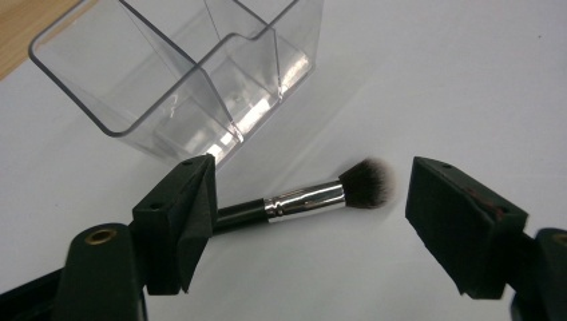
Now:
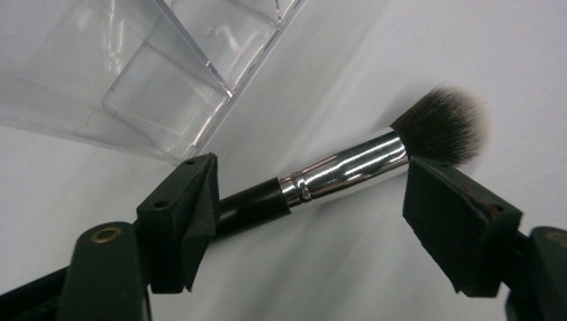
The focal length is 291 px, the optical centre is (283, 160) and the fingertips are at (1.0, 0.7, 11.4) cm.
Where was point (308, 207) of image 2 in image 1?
[280, 220]
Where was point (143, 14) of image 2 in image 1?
[193, 79]
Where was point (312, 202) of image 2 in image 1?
[283, 217]
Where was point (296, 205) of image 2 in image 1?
[272, 217]
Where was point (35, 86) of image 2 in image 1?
[110, 112]
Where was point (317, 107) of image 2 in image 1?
[296, 157]
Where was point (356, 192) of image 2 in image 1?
[312, 215]
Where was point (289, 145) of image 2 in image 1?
[274, 179]
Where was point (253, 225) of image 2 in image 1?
[243, 226]
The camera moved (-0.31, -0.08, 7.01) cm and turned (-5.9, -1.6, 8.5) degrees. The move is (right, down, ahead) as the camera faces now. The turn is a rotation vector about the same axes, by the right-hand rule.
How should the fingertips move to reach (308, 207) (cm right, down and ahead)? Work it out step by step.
In image 1: (280, 220)
Lens distortion: small
Corrected for the turn = (280, 220) rotated by (5.9, 1.6, -8.5) degrees = (295, 189)
Disparity in y = 189 - 207 = -18 px
Pixels from centre = 189 - 160 = 29 px
Depth = (focal length * move down - pixels from centre * move ahead) / disparity = (291 * (-0.08) - 29 * 7.01) / (-18) = (-23.28 - 203.29) / (-18) = -226.57 / (-18) = 12.6 cm
Right of the camera = (x - centre x) * depth / focal length = (308 - 283) * 12.6 / 291 = 1.1 cm
Down from the camera = (y - centre y) * depth / focal length = (207 - 160) * 12.6 / 291 = 2.0 cm
From the fingertips = (right, down, depth) - fingertips = (1.1, 2.0, 12.6) - (1.0, 0.7, 11.4) = (0.1, 1.3, 1.2) cm
Would the fingertips close on that exact spot? maybe
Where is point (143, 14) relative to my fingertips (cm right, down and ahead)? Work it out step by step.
In image 1: (193, 79)
Lens distortion: small
Corrected for the turn = (193, 79) rotated by (5.9, 1.6, -8.5) degrees = (186, 61)
Disparity in y = 61 - 14 = 47 px
Pixels from centre = 61 - 160 = -99 px
Depth = (focal length * move down - pixels from centre * move ahead) / disparity = (291 * (-0.08) - (-99) * 7.01) / 47 = (-23.28 - (-693.99)) / 47 = 670.71 / 47 = 14.3 cm
Right of the camera: about -7.0 cm
Down from the camera: about -7.3 cm
From the fingertips = (right, down, depth) - fingertips = (-7.0, -7.3, 14.3) - (1.0, 0.7, 11.4) = (-8.0, -8.0, 2.9) cm
Would the fingertips close on that exact spot? no
